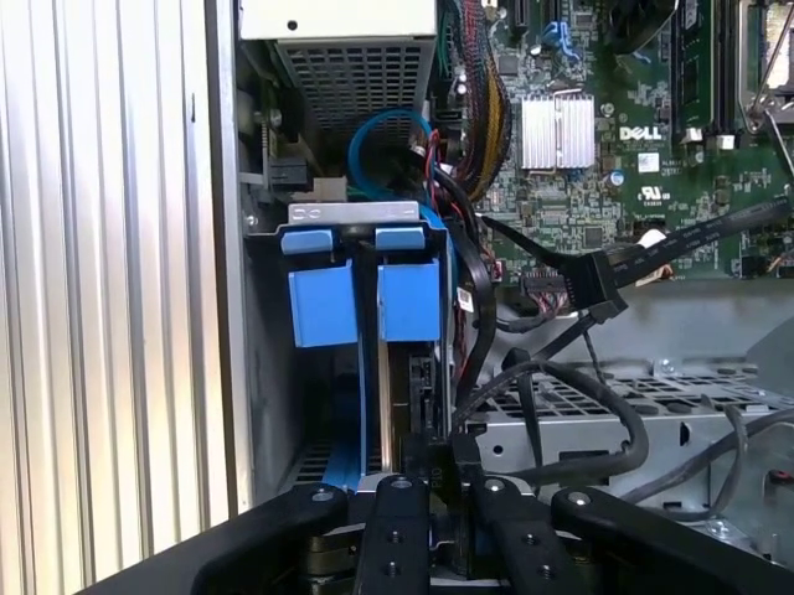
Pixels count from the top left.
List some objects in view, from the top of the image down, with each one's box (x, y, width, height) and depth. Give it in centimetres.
corrugated metal panel: [0, 0, 228, 595]; 32.1 cm
green motherboard: [476, 0, 318, 284]; 30.1 cm
silver heatsink: [521, 93, 75, 77]; 29.1 cm
blue cable: [347, 109, 85, 92]; 22.7 cm
black cable: [434, 167, 45, 80]; 22.2 cm
black cable: [613, 196, 179, 92]; 15.7 cm
black cable: [480, 216, 94, 53]; 29.5 cm
black cable: [448, 226, 48, 178]; 19.8 cm
black cable connector: [561, 250, 67, 74]; 13.2 cm
black cable: [496, 312, 59, 21]; 29.7 cm
black cable: [532, 314, 65, 47]; 28.6 cm
black cable: [502, 347, 41, 120]; 23.9 cm
black cable: [654, 405, 94, 118]; 17.6 cm
black cable: [622, 409, 172, 94]; 21.4 cm

